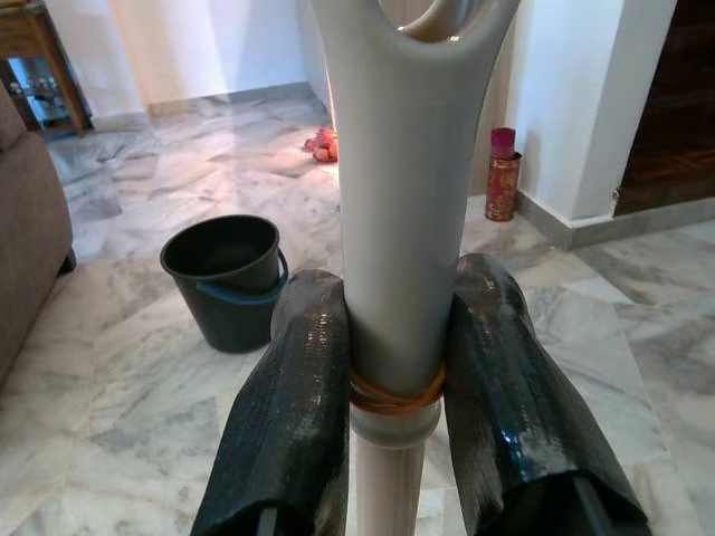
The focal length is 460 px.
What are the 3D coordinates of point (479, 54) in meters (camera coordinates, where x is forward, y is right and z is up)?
(0.061, 0.016, 0.029)

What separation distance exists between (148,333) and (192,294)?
35.4 centimetres

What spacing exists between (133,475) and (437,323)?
1.092 m

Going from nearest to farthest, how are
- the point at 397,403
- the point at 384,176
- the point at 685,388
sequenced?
the point at 384,176, the point at 397,403, the point at 685,388

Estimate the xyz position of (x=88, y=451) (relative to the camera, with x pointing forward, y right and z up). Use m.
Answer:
(1.010, -0.608, -0.412)

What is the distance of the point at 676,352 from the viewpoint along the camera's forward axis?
1.061m

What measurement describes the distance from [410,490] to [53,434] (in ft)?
4.007

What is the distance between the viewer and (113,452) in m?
1.002

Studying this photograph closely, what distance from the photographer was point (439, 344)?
85 mm

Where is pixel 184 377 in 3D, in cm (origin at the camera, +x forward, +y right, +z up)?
(115.6, -45.0, -28.3)

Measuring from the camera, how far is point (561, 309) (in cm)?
121.9

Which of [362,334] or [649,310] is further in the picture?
[649,310]

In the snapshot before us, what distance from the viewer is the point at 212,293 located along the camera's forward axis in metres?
1.022

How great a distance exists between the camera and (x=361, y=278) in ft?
0.252

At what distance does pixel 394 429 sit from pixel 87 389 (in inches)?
51.27

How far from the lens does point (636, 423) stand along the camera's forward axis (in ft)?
3.052

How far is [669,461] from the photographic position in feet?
2.854

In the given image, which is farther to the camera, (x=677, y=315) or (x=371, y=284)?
(x=677, y=315)

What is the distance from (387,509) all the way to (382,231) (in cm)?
9.0

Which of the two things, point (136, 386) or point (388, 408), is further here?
point (136, 386)

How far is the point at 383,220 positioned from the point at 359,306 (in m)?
0.018

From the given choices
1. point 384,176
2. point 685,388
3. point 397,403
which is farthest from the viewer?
point 685,388

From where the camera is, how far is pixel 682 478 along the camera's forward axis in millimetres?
847
